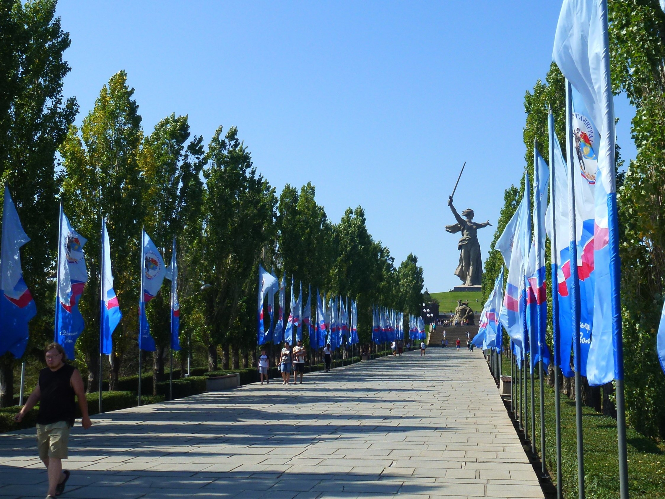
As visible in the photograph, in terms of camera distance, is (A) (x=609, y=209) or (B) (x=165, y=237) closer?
(A) (x=609, y=209)

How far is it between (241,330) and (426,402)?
14.8m

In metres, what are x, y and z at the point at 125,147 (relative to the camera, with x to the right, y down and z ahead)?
(-6.57, -3.24, 25.25)

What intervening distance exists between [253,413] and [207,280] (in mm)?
14655

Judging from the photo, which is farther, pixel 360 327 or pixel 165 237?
pixel 360 327

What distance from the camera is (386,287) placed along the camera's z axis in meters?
79.3

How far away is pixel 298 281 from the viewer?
4668 cm

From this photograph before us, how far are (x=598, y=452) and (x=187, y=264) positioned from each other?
74.5 ft

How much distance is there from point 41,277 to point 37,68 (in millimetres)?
5230

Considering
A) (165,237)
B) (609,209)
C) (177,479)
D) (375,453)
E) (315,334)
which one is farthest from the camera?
(315,334)

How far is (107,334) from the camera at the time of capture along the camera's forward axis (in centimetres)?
1968

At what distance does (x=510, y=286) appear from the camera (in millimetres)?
13300

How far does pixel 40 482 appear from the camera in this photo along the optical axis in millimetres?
9520

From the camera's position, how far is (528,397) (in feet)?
78.3

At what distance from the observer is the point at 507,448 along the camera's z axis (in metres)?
12.9

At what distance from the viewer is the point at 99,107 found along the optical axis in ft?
84.6

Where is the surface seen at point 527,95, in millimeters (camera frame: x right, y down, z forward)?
(6475, -5098, 26121)

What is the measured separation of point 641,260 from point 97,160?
57.5 feet

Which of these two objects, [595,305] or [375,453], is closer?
[595,305]

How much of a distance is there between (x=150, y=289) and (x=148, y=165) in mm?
7290

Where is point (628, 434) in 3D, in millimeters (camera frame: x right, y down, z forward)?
(5780, 3624, 15360)

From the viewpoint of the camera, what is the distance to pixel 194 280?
32.7 m

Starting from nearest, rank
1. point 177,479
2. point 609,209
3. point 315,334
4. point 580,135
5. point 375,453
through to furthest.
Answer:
point 609,209, point 580,135, point 177,479, point 375,453, point 315,334
